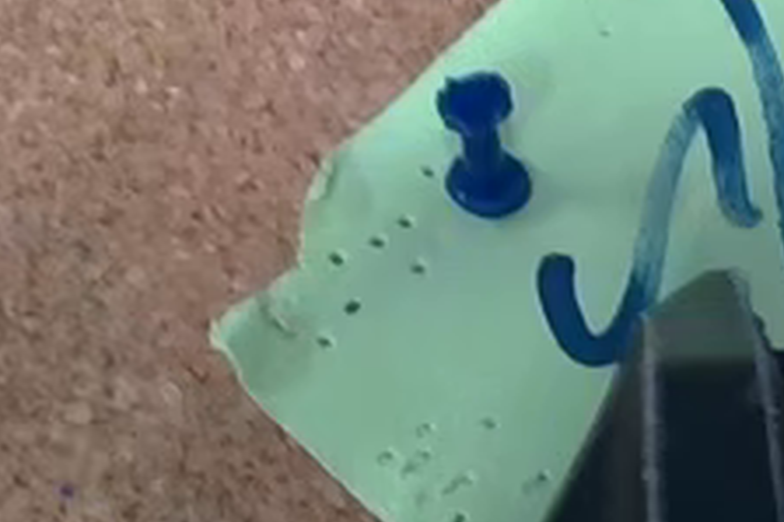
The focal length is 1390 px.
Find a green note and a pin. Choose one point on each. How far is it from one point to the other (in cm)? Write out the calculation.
Green note: pixel (407, 359), depth ≈ 11.5 cm
Pin: pixel (491, 187), depth ≈ 12.1 cm
Gap across the image ≈ 1.6 cm
Depth gap = 12.1 − 11.5 = 0.6 cm
Straight-line distance = √(gap across the image² + depth gap²) = √(1.6² + 0.6²) = 1.7 cm
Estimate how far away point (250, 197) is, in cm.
12.5
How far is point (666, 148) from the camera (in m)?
0.125
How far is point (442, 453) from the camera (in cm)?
11.0
